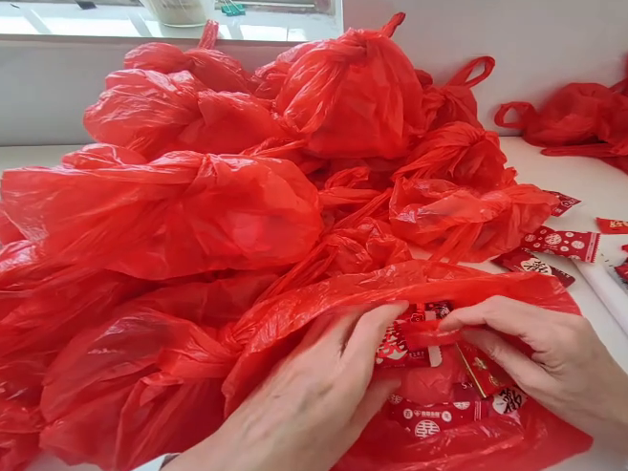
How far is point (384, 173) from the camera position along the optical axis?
32.6cm

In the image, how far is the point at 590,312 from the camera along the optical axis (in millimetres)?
236

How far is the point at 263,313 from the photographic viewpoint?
0.204 meters

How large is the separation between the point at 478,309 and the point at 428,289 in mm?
37

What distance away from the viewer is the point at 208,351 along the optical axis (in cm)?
18.9

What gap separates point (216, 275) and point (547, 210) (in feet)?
1.064

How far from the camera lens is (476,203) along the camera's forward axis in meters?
0.237

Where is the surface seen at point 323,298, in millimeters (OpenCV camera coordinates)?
(7, 51, 191)

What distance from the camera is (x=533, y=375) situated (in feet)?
0.496

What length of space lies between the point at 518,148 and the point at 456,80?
0.629 ft

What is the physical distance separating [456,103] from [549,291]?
1.011 ft

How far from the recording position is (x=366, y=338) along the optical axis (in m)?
0.167

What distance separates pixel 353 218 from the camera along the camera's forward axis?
28.4 cm

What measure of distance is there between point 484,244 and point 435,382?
0.169 metres

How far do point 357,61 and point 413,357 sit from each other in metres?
0.326

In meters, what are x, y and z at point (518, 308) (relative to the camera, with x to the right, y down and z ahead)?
(0.124, 0.060, 0.162)

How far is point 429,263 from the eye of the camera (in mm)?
251

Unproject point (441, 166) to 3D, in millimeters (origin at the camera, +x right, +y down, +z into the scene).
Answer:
(143, -104, 315)
